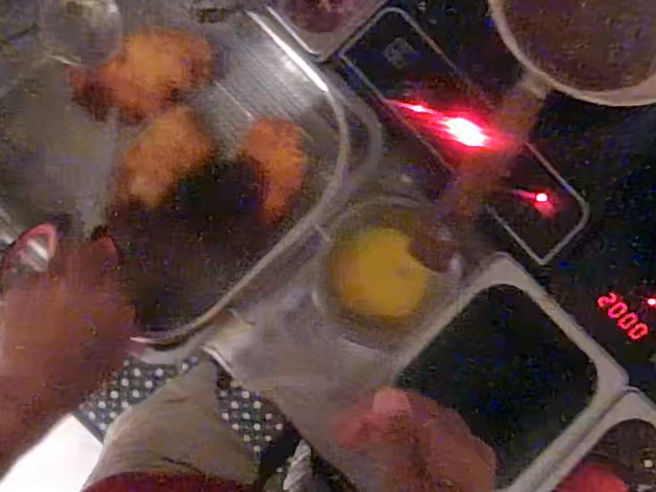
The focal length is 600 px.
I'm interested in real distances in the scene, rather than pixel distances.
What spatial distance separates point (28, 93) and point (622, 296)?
1.747 feet

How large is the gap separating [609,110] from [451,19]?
0.150 metres

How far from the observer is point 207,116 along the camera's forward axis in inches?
21.60

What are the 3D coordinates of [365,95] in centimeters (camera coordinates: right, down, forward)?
(3.2, -12.4, 52.2)

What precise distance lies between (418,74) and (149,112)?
236 mm

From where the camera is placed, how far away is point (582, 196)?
20.21 inches

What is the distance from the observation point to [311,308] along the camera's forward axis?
20.92 inches

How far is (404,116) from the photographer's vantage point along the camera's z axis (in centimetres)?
52.1

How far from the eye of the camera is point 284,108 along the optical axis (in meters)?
0.554

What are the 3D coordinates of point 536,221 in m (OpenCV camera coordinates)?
(0.176, -0.018, 0.516)

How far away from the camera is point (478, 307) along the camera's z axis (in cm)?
51.7

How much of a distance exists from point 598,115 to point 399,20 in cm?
18.2

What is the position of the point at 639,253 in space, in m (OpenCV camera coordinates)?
(0.257, 0.009, 0.504)

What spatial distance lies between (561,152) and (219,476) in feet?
1.272

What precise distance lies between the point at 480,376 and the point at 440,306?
0.226 feet

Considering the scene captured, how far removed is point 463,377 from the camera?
0.510 meters

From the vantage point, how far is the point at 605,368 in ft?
1.656

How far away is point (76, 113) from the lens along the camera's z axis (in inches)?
20.95
